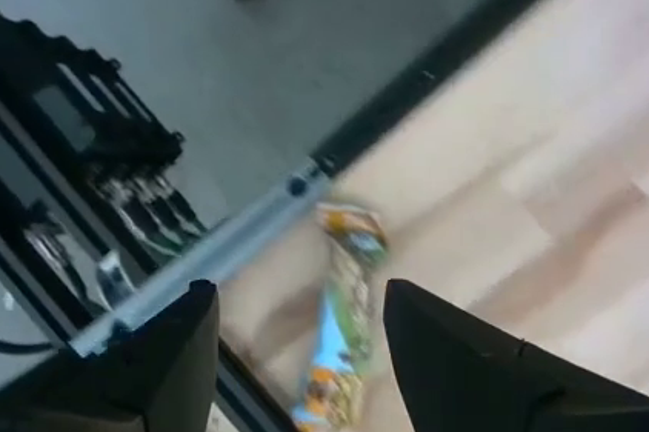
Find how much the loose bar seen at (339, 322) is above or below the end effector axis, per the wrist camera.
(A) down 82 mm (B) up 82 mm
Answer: (A)
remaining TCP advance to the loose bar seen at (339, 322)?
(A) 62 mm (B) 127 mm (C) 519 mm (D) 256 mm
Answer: (B)
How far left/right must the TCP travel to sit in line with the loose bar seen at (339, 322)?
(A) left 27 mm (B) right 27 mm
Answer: (B)
